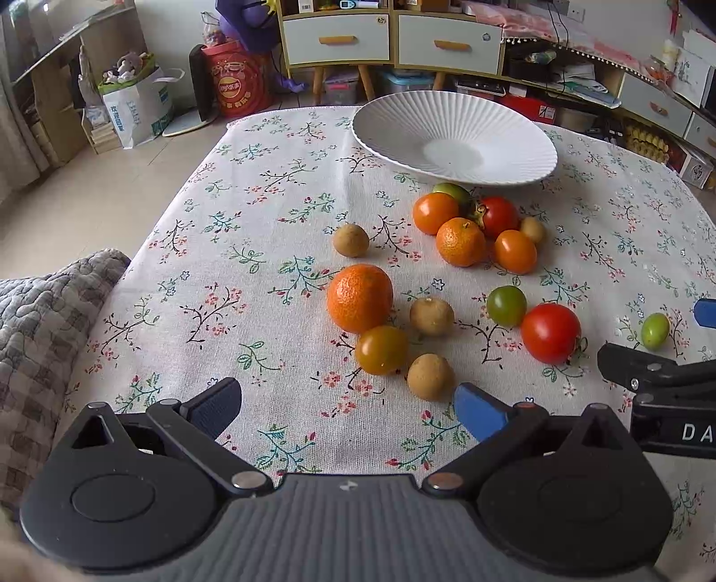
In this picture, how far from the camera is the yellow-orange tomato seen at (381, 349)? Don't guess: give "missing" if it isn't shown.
182 mm
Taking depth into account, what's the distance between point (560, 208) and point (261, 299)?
284 mm
